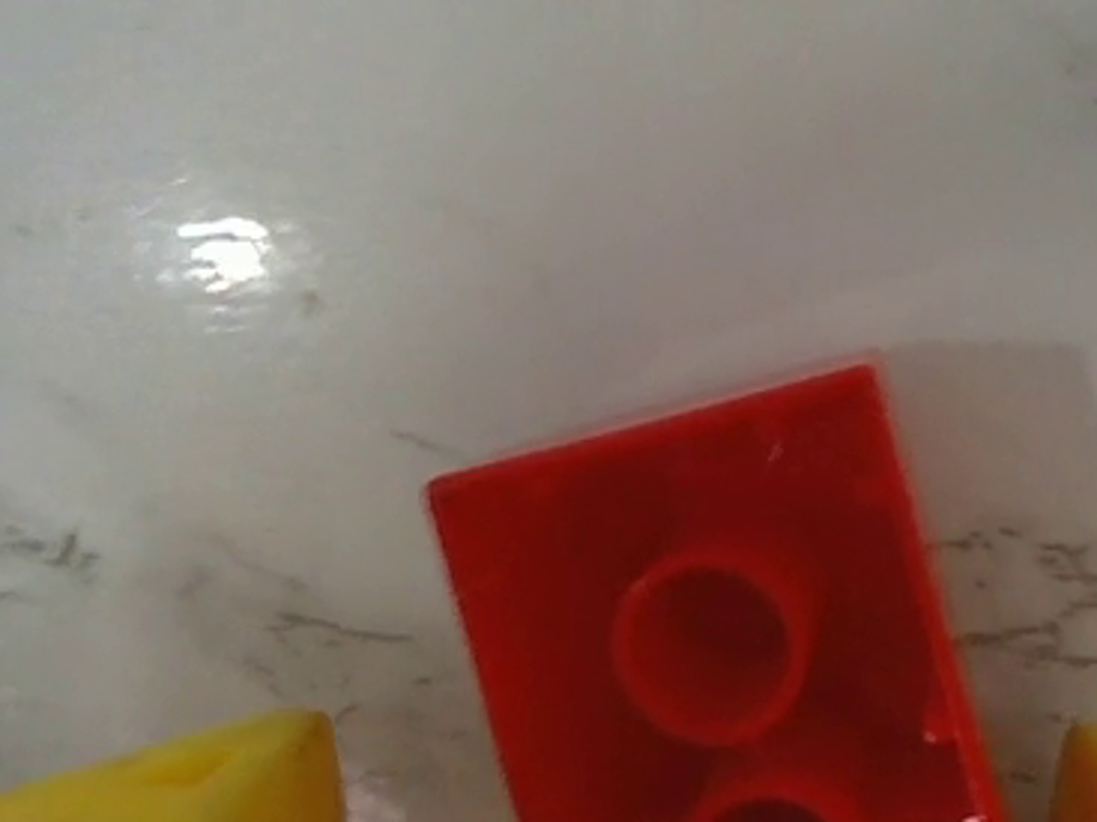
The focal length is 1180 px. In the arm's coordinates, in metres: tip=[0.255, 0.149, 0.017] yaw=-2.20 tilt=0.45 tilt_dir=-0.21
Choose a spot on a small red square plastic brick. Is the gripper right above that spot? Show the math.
Small red square plastic brick: pixel (763, 817)
Going straight down, the gripper lands at: (700, 780)
Error right in the image ≈ 0.006 m
Error up in the image ≈ -0.001 m
Image right, in the arm's axes = (cos(yaw), sin(yaw)) = (cos(-2.20), sin(-2.20)) = (-0.589, -0.808)
Image up, in the arm's axes = (-sin(yaw), cos(yaw)) = (0.808, -0.589)
Move = error right × image right + error up × image up = 0.006 × (-0.589, -0.808) + (-0.001) × (0.808, -0.589) = (-0.004, -0.004) m
Goal = tip + move = (0.255, 0.149) + (-0.004, -0.004) = (0.251, 0.145) m
Distance to move = √((-0.004)² + (-0.004)²) = 0.006 m
Lined up (within 0.02 m)? 0.006 < 0.02, so yes
